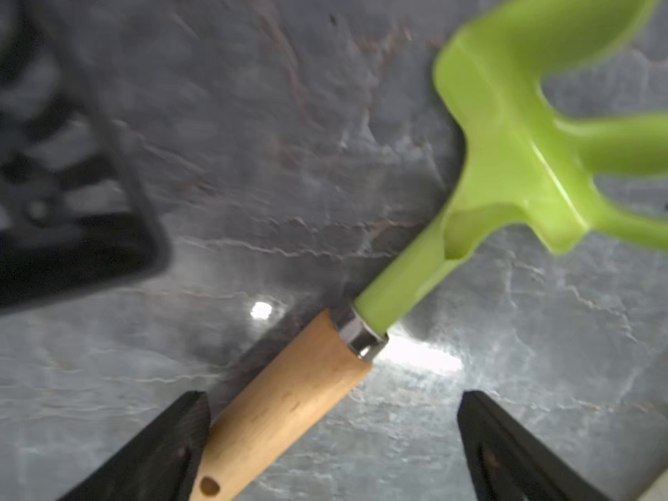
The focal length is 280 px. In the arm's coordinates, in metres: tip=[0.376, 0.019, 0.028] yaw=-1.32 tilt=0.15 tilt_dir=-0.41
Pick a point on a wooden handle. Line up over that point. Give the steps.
Wooden handle: at (284, 407)
Where the gripper would land: (328, 406)
Error right in the image ≈ -0.014 m
Error up in the image ≈ 0.010 m
Image right, in the arm's axes = (cos(yaw), sin(yaw)) = (cos(-1.32), sin(-1.32)) = (0.248, -0.969)
Image up, in the arm's axes = (-sin(yaw), cos(yaw)) = (0.969, 0.248)
Move = error right × image right + error up × image up = -0.014 × (0.248, -0.969) + 0.010 × (0.969, 0.248) = (0.006, 0.016) m
Target = tip + move = (0.376, 0.019) + (0.006, 0.016) = (0.382, 0.035) m
Distance to move = √(0.006² + 0.016²) = 0.017 m
Already lined up (within 0.02 m)? 0.017 < 0.02, so yes
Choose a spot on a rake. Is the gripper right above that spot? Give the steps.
Rake: at (401, 286)
Where the gripper would land: (328, 406)
Error right in the image ≈ 0.021 m
Error up in the image ≈ 0.042 m
Image right, in the arm's axes = (cos(yaw), sin(yaw)) = (cos(-1.32), sin(-1.32)) = (0.248, -0.969)
Image up, in the arm's axes = (-sin(yaw), cos(yaw)) = (0.969, 0.248)
Move = error right × image right + error up × image up = 0.021 × (0.248, -0.969) + 0.042 × (0.969, 0.248) = (0.046, -0.010) m
Target = tip + move = (0.376, 0.019) + (0.046, -0.010) = (0.422, 0.009) m
Distance to move = √(0.046² + (-0.010)²) = 0.047 m
Lined up (within 0.02 m)? 0.047 ≥ 0.02, so no
